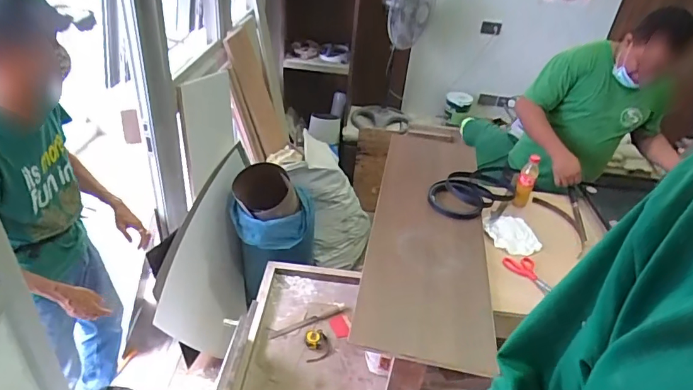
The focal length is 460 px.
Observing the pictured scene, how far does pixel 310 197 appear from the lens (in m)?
2.294

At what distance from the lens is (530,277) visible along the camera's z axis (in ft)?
4.232

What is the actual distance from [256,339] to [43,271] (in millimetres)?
722

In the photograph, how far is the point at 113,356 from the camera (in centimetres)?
174.2

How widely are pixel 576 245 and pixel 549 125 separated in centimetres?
59.7

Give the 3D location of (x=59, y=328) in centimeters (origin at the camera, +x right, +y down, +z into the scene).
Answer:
(-82.2, 38.2, 132.6)

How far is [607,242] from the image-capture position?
321 millimetres

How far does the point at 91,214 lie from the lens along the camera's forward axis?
1970 millimetres

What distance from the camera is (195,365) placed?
6.289 feet

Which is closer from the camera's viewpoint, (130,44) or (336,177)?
(130,44)

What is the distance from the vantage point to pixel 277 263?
1.997 metres

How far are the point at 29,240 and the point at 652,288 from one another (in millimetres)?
1399

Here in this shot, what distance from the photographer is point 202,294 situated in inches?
76.17

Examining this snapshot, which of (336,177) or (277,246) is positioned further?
(336,177)

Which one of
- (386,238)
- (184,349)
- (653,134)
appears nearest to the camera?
(386,238)

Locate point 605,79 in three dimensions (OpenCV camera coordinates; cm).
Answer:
(101.4, -45.2, 181.1)

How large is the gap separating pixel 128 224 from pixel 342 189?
1275 millimetres

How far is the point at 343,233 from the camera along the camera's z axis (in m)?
2.508

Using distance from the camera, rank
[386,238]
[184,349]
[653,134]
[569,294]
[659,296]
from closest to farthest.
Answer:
[659,296] < [569,294] < [386,238] < [184,349] < [653,134]

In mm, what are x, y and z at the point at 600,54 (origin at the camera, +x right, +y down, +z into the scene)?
(1013, -558, 1845)

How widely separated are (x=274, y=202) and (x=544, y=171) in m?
1.156

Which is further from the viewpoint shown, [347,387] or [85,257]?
[347,387]

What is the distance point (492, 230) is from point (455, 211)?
0.434 ft
